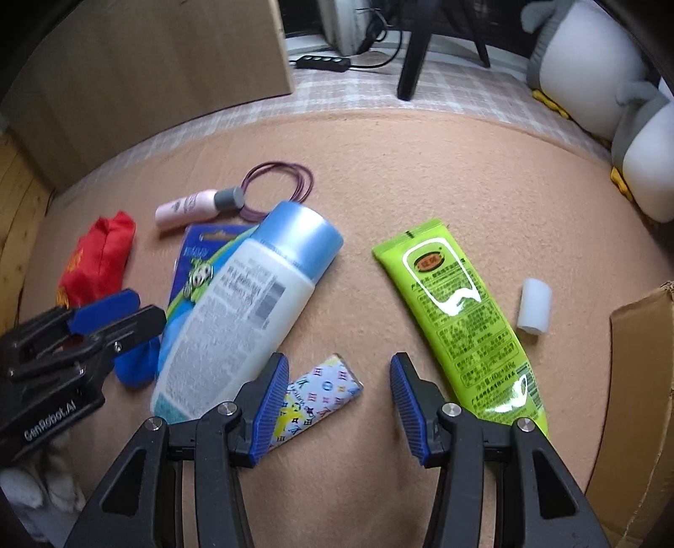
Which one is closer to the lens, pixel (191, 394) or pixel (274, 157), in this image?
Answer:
pixel (191, 394)
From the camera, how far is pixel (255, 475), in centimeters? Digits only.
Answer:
11.4
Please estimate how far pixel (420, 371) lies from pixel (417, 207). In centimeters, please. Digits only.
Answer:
9.5
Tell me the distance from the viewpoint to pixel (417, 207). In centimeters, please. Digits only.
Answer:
14.8
